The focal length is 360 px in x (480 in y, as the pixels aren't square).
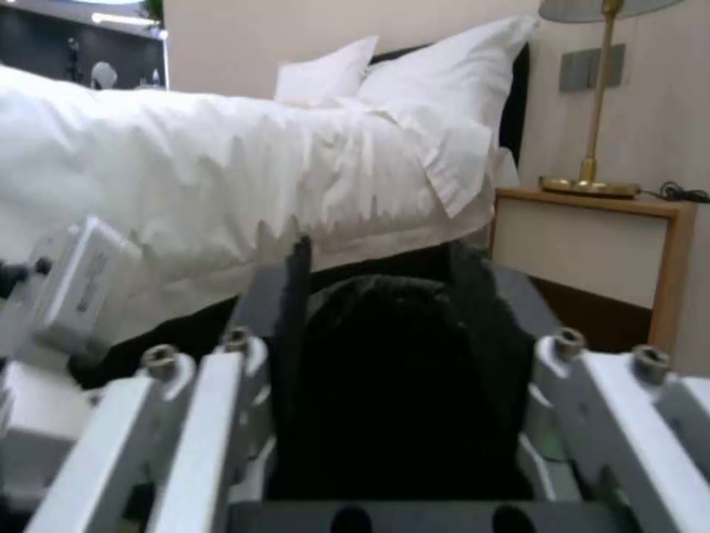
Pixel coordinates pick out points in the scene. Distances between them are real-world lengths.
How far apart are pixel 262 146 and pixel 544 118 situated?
3.555 feet

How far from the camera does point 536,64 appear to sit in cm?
124.5

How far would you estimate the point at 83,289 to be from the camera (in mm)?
151

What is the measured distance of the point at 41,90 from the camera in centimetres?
41.2

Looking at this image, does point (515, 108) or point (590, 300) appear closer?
point (590, 300)

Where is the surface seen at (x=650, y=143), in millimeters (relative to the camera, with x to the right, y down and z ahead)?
(866, -273, 1043)

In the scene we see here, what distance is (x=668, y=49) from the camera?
1.003m

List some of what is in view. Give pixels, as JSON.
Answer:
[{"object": "bin", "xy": [393, 386]}]

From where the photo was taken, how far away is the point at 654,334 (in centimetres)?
76.9

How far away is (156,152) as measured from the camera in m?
0.457

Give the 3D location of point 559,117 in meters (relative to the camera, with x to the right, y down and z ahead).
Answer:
(0.693, -0.383, 1.208)

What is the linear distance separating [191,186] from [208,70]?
315.2 centimetres

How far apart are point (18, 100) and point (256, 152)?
269 millimetres

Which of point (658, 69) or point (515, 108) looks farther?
point (515, 108)

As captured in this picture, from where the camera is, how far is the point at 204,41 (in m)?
3.112

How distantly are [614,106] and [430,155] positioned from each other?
700 millimetres

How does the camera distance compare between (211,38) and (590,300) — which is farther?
(211,38)

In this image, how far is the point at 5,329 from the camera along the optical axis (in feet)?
0.492
